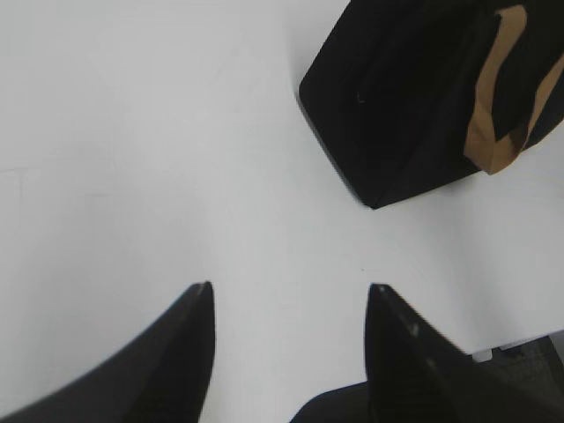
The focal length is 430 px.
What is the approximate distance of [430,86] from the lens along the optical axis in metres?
0.263

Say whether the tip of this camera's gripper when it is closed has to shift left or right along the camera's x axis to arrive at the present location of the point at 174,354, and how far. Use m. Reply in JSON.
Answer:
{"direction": "left", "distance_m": 0.023}

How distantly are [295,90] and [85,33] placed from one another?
214mm

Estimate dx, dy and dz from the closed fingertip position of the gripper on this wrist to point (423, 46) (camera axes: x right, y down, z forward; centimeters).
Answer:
(7.9, -12.2, 13.5)

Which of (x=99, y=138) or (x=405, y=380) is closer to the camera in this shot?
(x=405, y=380)

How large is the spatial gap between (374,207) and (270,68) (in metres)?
0.187

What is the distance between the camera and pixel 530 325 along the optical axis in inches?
13.57

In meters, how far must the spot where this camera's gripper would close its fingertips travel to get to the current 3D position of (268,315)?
0.205

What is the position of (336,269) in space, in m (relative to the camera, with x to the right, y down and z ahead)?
(0.041, 0.055, 0.343)

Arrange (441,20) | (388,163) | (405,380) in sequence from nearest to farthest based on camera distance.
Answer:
(405,380) → (441,20) → (388,163)

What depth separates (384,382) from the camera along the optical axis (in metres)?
0.101

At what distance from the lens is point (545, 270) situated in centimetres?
37.2

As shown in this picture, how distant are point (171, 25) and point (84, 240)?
24.9 cm

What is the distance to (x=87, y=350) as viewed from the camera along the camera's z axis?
11.40 inches

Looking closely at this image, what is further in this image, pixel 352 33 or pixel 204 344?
pixel 352 33

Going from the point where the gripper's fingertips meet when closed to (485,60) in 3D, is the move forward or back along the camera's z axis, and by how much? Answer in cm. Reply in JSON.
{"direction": "forward", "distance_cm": 12.5}

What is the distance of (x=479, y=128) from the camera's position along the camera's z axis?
0.297 metres

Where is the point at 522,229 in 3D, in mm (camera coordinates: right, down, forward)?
(211, 27, 388)

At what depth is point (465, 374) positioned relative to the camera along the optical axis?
0.076m

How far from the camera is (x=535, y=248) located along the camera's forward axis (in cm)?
38.1

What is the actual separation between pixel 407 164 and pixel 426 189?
2.59 inches

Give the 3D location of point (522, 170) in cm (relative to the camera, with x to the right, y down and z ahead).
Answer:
(22.9, -2.8, 42.1)

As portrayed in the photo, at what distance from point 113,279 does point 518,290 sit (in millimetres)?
320

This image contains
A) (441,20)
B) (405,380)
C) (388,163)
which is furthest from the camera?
(388,163)

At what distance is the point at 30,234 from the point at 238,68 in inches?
9.52

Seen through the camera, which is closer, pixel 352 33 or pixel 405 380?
pixel 405 380

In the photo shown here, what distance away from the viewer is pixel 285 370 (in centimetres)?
30.1
